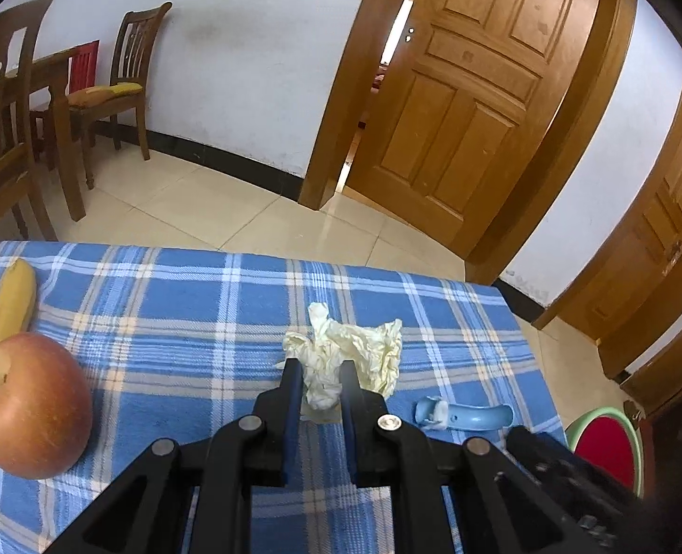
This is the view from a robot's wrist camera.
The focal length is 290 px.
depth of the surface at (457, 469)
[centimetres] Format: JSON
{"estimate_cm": 6}

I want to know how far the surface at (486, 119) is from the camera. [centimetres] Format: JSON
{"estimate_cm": 104}

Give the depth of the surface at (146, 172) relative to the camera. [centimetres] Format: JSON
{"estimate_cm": 118}

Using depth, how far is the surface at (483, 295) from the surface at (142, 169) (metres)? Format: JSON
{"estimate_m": 1.60}

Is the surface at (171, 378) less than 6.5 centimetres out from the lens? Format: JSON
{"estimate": false}

